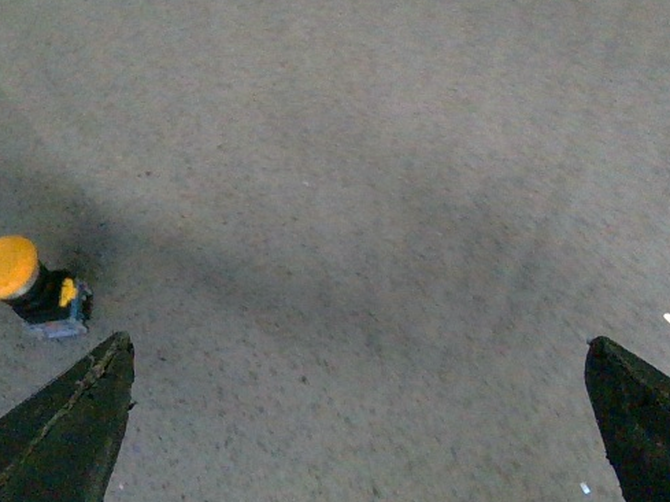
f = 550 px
Q: From the wrist camera, does the yellow button at 3,270 show up left or right of the gripper?
A: left
Q: How far ahead, along the approach direction, is the yellow button at 3,270 from the gripper fingers? No need to be exact.
A: approx. 6 in
